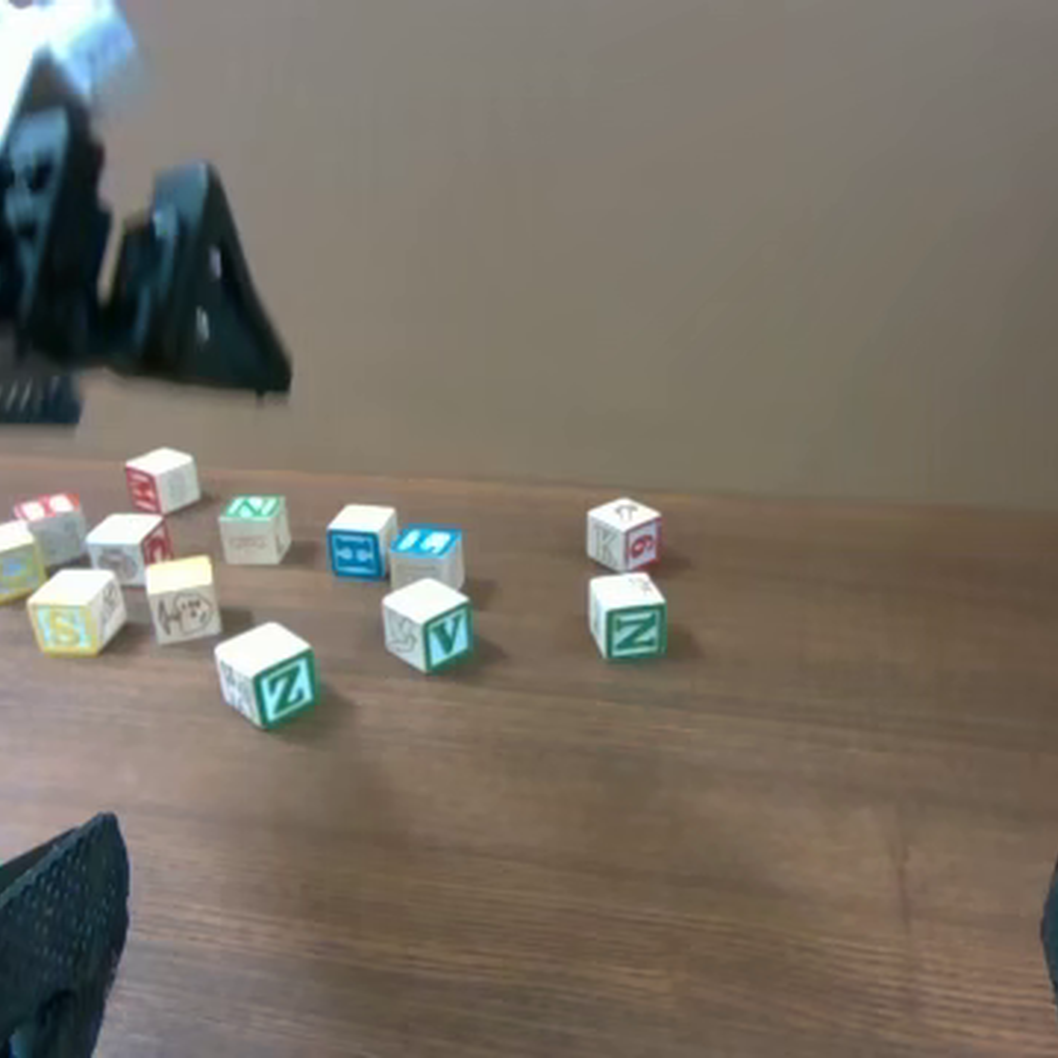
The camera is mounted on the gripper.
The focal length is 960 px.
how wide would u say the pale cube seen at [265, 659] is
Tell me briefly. Around 42 mm, I'd say.
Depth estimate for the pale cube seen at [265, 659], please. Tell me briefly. I'd estimate 405 mm.
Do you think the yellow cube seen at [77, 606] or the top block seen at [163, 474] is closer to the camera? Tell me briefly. The yellow cube is in front.
